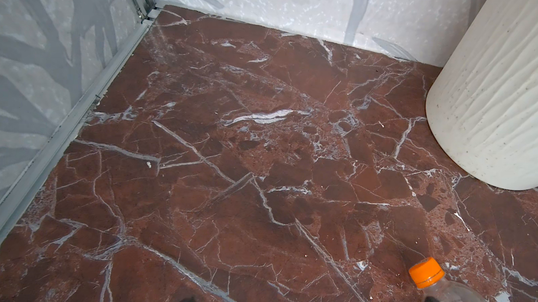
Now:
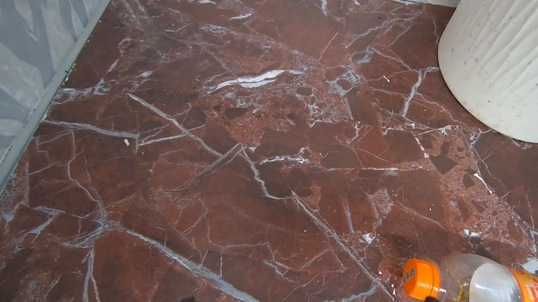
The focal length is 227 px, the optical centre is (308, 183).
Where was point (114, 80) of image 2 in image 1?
[141, 108]
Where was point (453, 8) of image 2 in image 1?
[439, 68]
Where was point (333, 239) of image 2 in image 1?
[331, 264]
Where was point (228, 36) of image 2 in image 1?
[246, 76]
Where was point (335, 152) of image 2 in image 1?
[335, 186]
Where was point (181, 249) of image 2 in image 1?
[193, 267]
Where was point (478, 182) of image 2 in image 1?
[458, 220]
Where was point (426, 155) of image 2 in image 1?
[414, 194]
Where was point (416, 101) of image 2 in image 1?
[406, 145]
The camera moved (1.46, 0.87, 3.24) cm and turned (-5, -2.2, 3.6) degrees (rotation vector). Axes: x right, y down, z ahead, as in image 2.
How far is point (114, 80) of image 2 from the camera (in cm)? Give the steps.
Match in image 1: (141, 108)
Lens distortion: small, but non-square pixels can throw off triangulation
Estimated depth ~ 27.6 cm
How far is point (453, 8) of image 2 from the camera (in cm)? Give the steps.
Match in image 1: (439, 68)
Lens distortion: small, but non-square pixels can throw off triangulation
Estimated depth ~ 36.2 cm
